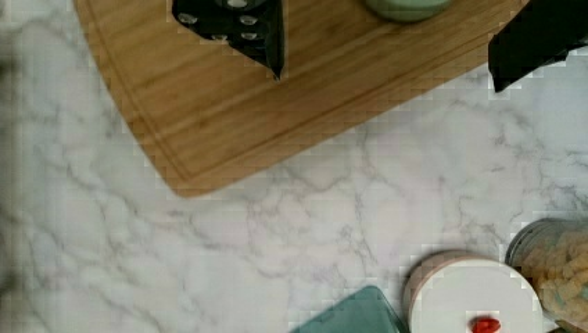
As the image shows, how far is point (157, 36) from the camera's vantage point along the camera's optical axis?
43.1cm

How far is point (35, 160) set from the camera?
0.449m

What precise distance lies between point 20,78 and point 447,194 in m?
0.458

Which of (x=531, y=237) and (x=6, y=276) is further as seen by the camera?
(x=6, y=276)

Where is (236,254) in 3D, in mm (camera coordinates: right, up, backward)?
(-65, -94, -436)

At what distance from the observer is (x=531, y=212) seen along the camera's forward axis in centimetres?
42.2

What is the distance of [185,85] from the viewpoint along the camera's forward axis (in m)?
0.427

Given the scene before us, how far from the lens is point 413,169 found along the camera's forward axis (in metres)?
0.428

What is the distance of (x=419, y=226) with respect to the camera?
0.427m

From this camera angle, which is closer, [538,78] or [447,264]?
[447,264]

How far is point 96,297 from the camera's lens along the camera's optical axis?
444 millimetres

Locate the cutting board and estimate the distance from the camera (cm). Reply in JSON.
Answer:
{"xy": [208, 104], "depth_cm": 42.7}

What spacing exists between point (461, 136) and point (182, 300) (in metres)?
0.326

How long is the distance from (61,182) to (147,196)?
0.092m

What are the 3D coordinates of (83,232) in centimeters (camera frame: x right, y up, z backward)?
(-22.4, -7.3, -44.5)

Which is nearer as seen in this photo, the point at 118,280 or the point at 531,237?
the point at 531,237

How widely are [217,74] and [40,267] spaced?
0.895ft

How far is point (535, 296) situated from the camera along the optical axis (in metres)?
0.369
